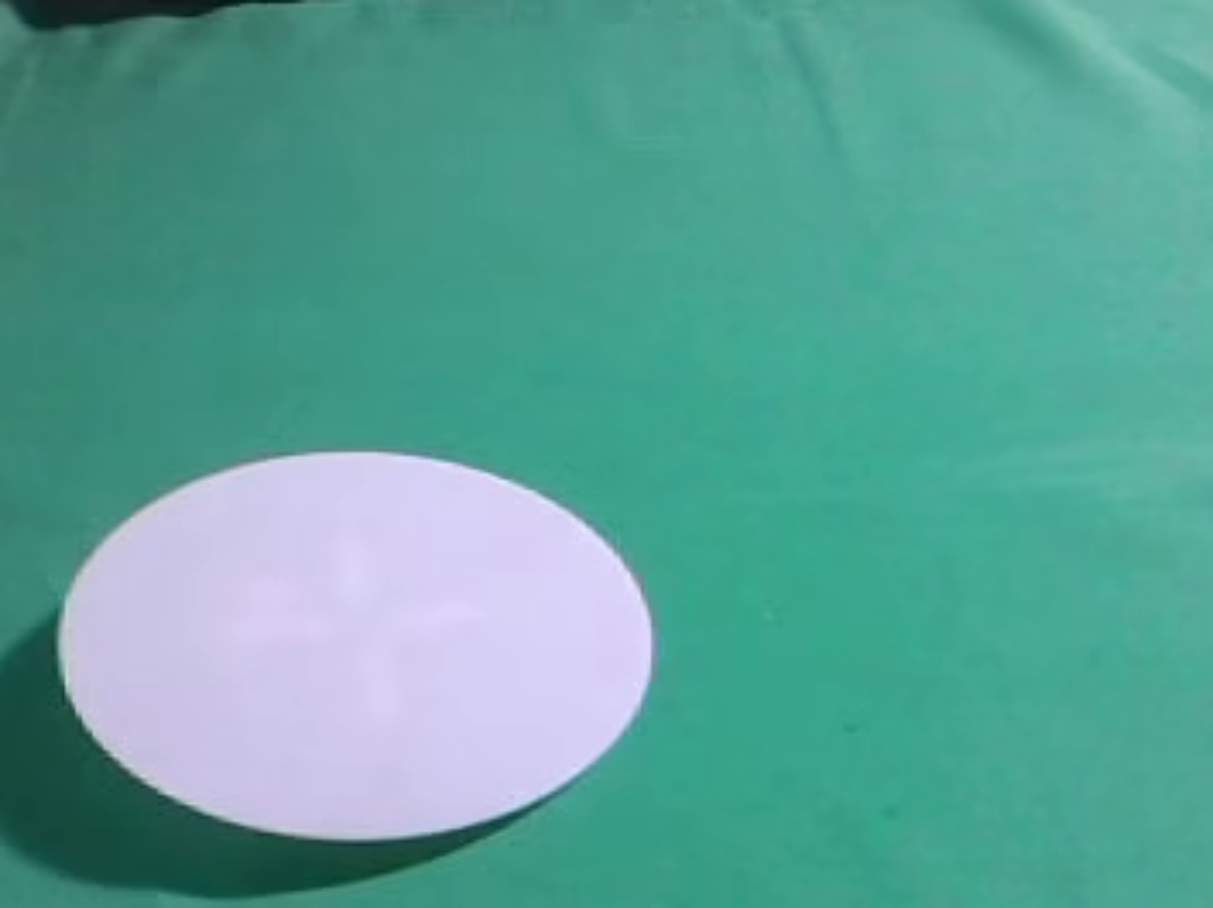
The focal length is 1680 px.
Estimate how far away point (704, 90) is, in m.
0.586
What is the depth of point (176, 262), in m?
0.500
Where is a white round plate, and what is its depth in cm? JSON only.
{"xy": [327, 642], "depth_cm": 34.7}
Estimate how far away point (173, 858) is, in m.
0.313
